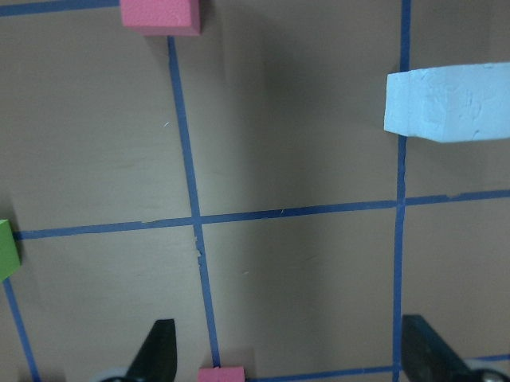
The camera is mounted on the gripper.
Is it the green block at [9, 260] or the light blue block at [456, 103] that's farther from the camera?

The green block

